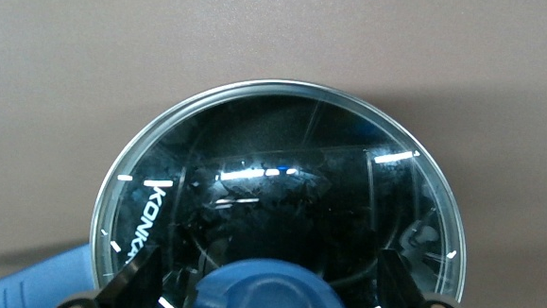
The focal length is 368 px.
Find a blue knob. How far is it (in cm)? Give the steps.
Pixel: (274, 306)
Endpoints: (195, 299), (339, 299)
Apparent size = 339 - 195 = 144 px
Real size: about 5.0 cm
Distance = focal length * real size / apparent size = 368 * 5.0 / 144 = 12.8 cm
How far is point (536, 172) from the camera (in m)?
0.244
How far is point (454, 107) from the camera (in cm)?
24.0
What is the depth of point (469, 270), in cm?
25.6
